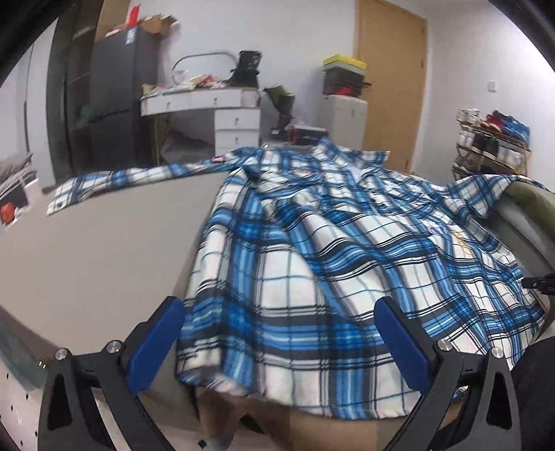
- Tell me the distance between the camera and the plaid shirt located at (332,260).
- approx. 8.4 inches
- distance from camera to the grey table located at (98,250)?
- approx. 6.1 inches
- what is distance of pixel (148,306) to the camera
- approx. 4.6 inches
